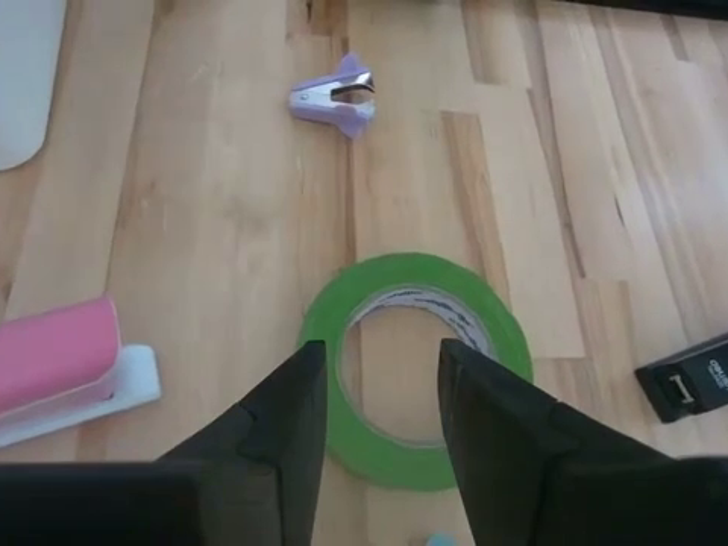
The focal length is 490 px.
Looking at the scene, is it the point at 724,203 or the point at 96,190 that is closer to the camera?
the point at 96,190

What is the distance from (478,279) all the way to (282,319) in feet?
0.358

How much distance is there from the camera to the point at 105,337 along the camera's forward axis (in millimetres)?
172

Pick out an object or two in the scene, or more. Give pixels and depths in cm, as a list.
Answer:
- green tape roll (416,369): 27.2 cm

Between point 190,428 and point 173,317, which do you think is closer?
point 190,428

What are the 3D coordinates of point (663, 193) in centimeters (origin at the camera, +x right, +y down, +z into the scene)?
(21.3, -5.7, 35.9)

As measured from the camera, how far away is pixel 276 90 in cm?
33.2

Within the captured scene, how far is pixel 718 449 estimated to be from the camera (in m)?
0.287

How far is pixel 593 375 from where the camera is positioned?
0.955 ft

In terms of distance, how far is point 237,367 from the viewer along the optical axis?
9.99 inches

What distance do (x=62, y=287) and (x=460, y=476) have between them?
242mm

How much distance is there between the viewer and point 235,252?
0.280 metres

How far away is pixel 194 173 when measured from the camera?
29.5 centimetres

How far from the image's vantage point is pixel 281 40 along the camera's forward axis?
351mm

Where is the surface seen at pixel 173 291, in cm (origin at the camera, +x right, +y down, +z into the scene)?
(-10.4, 1.0, 26.3)

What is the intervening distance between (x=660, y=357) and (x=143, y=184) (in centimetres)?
32.8

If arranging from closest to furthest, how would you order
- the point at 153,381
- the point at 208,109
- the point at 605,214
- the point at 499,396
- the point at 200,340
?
the point at 499,396 < the point at 153,381 < the point at 200,340 < the point at 208,109 < the point at 605,214

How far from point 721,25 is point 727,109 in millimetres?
104
